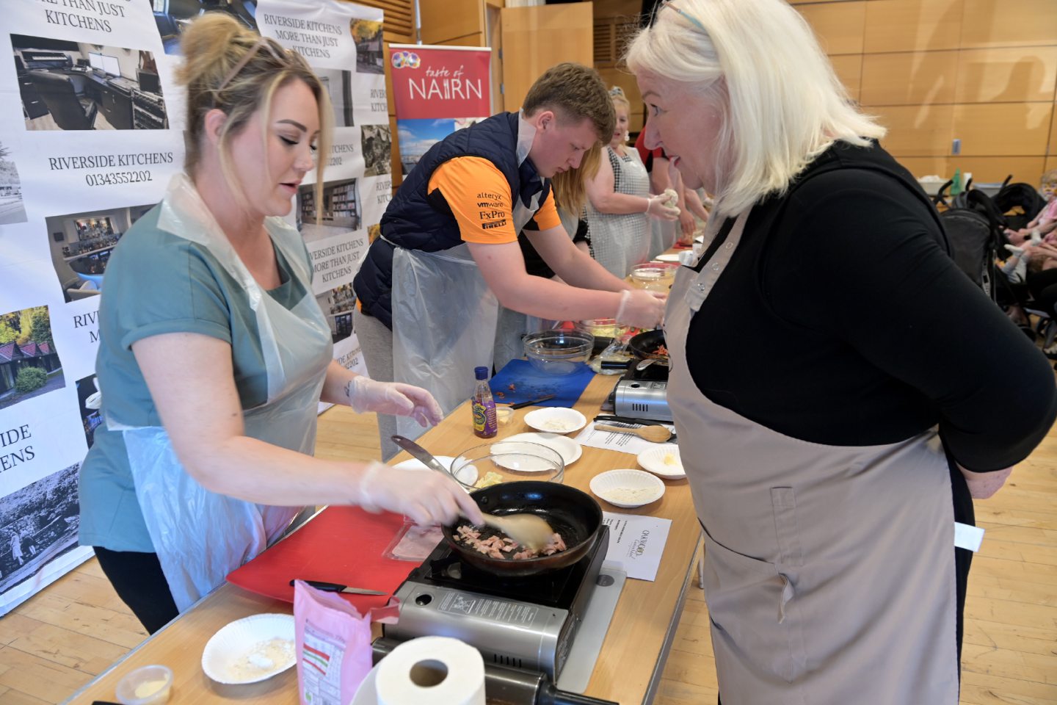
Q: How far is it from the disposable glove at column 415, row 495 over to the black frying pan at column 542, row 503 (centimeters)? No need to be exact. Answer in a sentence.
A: The straight-line distance between the disposable glove at column 415, row 495 and the black frying pan at column 542, row 503 is 29 cm.
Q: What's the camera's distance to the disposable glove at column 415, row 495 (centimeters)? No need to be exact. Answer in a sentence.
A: The disposable glove at column 415, row 495 is at a depth of 129 cm.
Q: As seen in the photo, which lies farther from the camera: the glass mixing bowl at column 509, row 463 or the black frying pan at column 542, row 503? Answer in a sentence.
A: Of the two, the glass mixing bowl at column 509, row 463 and the black frying pan at column 542, row 503, the farther is the glass mixing bowl.
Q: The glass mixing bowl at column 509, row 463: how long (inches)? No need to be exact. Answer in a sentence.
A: At its longest, the glass mixing bowl at column 509, row 463 measures roughly 9 in.
